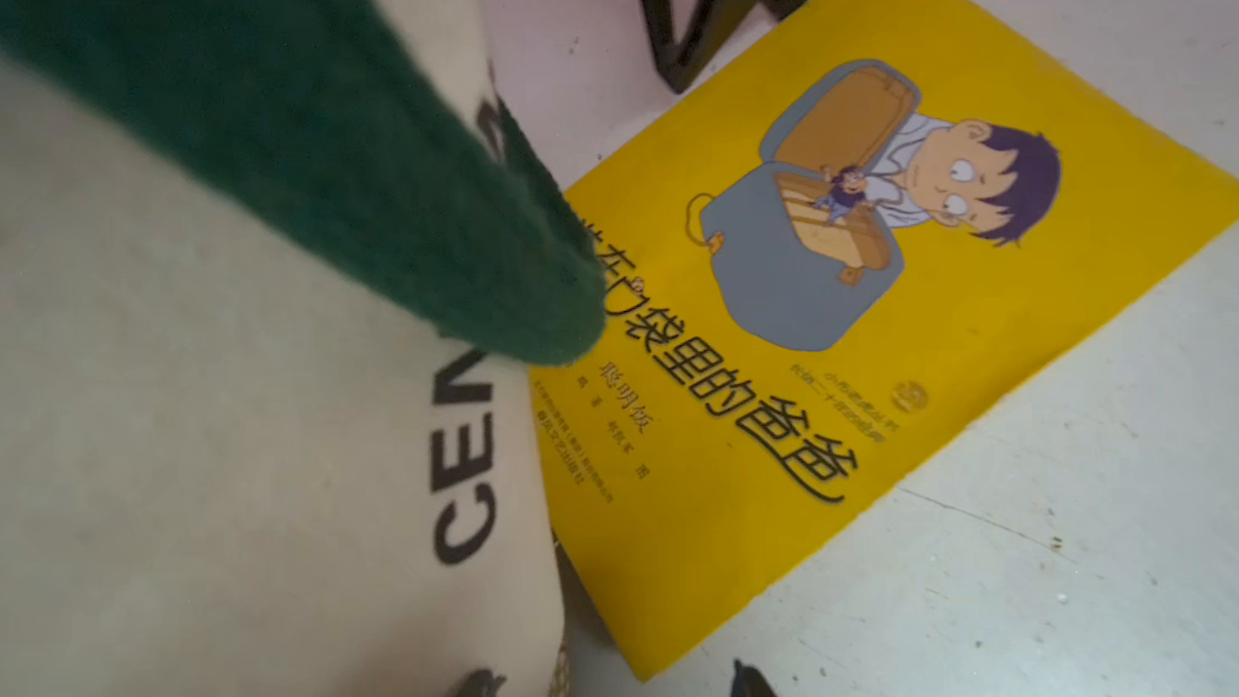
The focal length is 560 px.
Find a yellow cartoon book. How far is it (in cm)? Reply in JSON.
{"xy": [889, 330], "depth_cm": 17.9}
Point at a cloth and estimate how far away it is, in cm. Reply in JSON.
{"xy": [66, 415], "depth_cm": 5.1}
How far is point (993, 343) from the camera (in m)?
0.172
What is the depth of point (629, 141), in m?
0.220
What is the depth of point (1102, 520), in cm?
15.4
